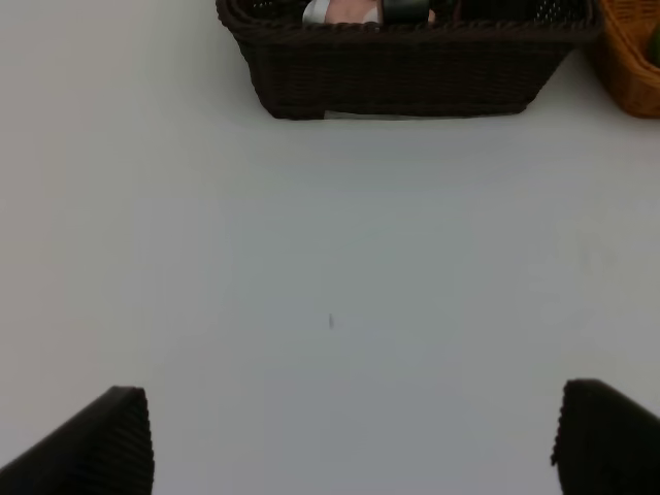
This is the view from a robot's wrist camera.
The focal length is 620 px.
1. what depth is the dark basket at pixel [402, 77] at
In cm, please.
51.7 cm
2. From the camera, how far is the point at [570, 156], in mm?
555 mm
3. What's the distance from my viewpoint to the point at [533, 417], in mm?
391 mm
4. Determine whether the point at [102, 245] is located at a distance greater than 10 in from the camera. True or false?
true
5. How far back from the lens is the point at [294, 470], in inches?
14.1 in
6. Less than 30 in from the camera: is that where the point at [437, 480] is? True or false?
true
